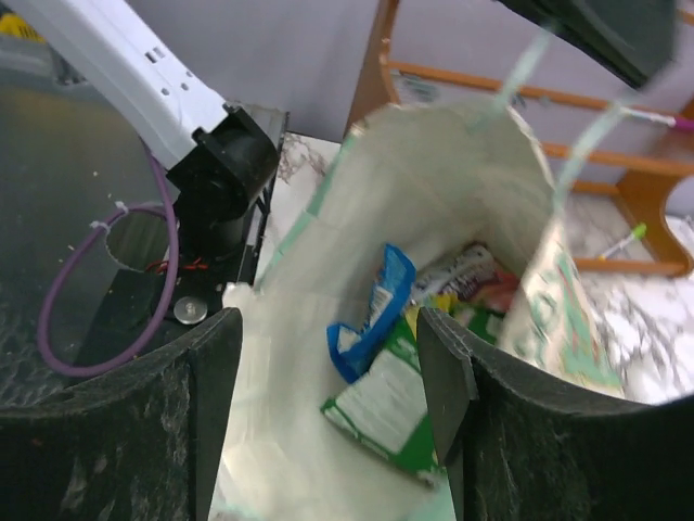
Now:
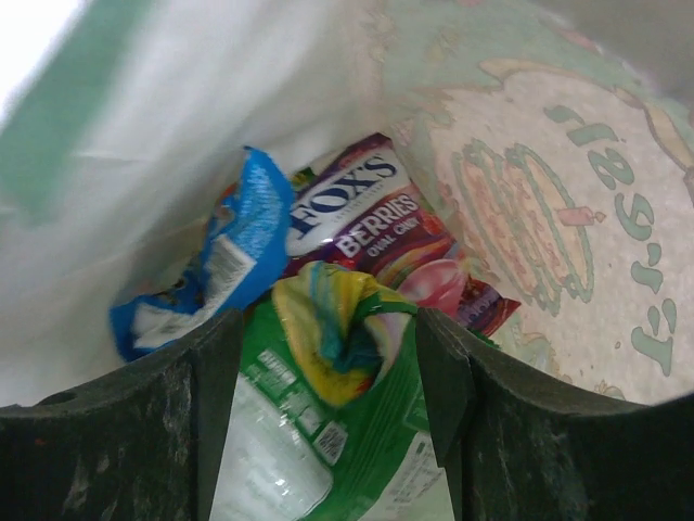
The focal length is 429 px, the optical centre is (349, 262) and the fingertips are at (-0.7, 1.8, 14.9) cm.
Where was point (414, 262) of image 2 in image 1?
[489, 293]
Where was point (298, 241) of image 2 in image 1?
[419, 292]
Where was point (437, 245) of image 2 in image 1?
[506, 286]
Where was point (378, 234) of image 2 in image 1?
[467, 284]
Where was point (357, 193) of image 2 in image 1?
[456, 268]
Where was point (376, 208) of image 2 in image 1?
[466, 272]
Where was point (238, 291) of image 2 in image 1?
[385, 313]
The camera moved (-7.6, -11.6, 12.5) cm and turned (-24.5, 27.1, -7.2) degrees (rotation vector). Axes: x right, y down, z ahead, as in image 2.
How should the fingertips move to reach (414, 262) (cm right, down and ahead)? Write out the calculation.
Match in image 1: (489, 293)
Lens distortion: small
Corrected for the turn = (489, 293) rotated by (24.5, -27.1, 7.2) degrees = (287, 107)
Shift in y = 107 − 262 = -155 px
Pixels from centre = 107 − 262 = -155 px
Depth = (focal length × move down − pixels from centre × move ahead) ÷ shift = (429 × (-11.6) − (-155) × 12.5) ÷ (-155) = (-4976.4 − (-1937.5)) ÷ (-155) = -3038.9 ÷ (-155) = 19.6 cm
Right of the camera = (x − centre x) × depth ÷ focal length = (414 − 349) × 19.6 ÷ 429 = 3.0 cm
Down from the camera = (y − centre y) × depth ÷ focal length = (262 − 262) × 19.6 ÷ 429 = 0.0 cm
From the fingertips = (right, down, depth) − fingertips = (3.0, 0.0, 19.6) − (-0.7, 1.8, 14.9) = (3.7, -1.8, 4.7) cm
Is that point where the fingertips would close? no
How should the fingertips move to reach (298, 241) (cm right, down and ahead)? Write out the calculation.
Match in image 1: (419, 292)
Lens distortion: small
Corrected for the turn = (419, 292) rotated by (24.5, -27.1, 7.2) degrees = (214, 91)
Shift in y = 91 − 241 = -150 px
Pixels from centre = 91 − 262 = -171 px
Depth = (focal length × move down − pixels from centre × move ahead) ÷ shift = (429 × (-11.6) − (-171) × 12.5) ÷ (-150) = (-4976.4 − (-2137.5)) ÷ (-150) = -2838.9 ÷ (-150) = 18.9 cm
Right of the camera = (x − centre x) × depth ÷ focal length = (298 − 349) × 18.9 ÷ 429 = -2.2 cm
Down from the camera = (y − centre y) × depth ÷ focal length = (241 − 262) × 18.9 ÷ 429 = -0.9 cm
From the fingertips = (right, down, depth) − fingertips = (-2.2, -0.9, 18.9) − (-0.7, 1.8, 14.9) = (-1.5, -2.7, 4.0) cm
Is that point where the fingertips would close? no
